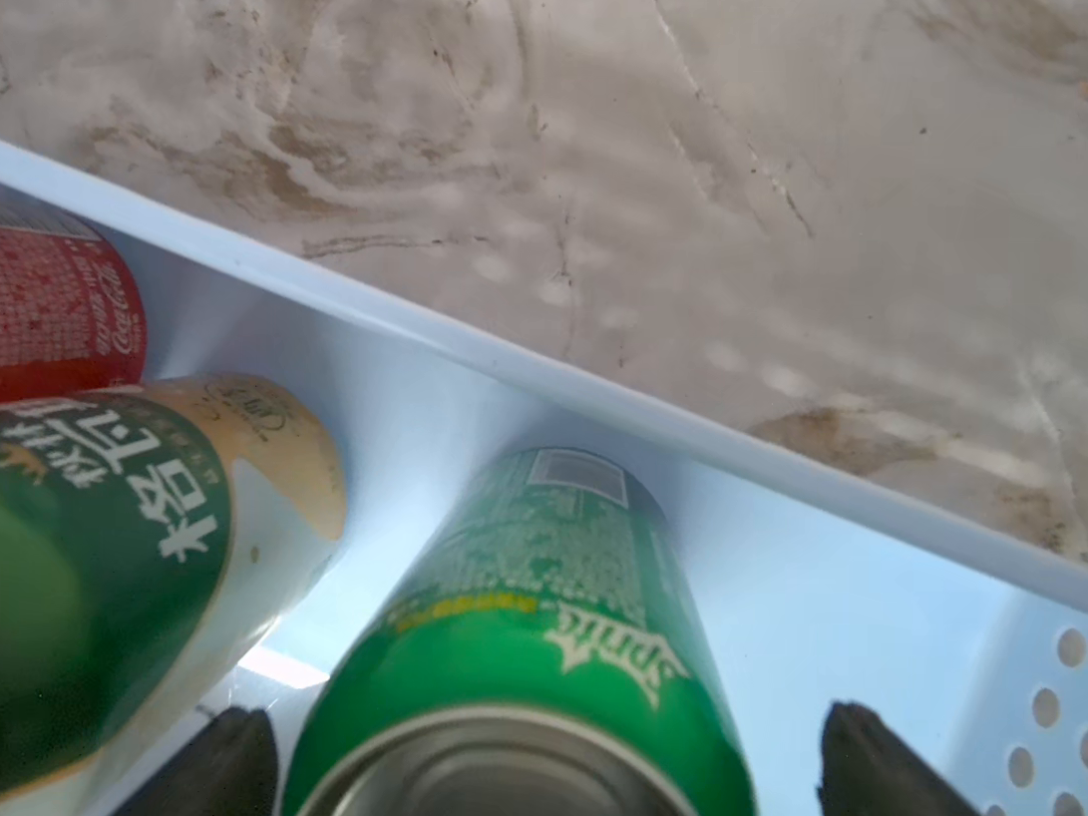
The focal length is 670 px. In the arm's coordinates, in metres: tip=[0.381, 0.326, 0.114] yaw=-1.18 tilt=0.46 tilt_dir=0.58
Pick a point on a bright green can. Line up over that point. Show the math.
Bright green can: at (515, 621)
Going straight down, the gripper lands at: (552, 742)
Offset right in the picture ≈ -0.004 m
Offset up in the picture ≈ 0.020 m
Picture right, in the arm's axes = (cos(yaw), sin(yaw)) = (cos(-1.18), sin(-1.18)) = (0.381, -0.925)
Picture up, in the arm's axes = (-sin(yaw), cos(yaw)) = (0.925, 0.381)
Move = offset right × picture right + offset up × picture up = -0.004 × (0.381, -0.925) + 0.020 × (0.925, 0.381) = (0.017, 0.011) m
Goal = tip + move = (0.381, 0.326) + (0.017, 0.011) = (0.398, 0.337) m
Length of the move = √(0.017² + 0.011²) = 0.02025 m
Lined up before the move (within 0.02 m)? 0.02025 ≥ 0.02, so no
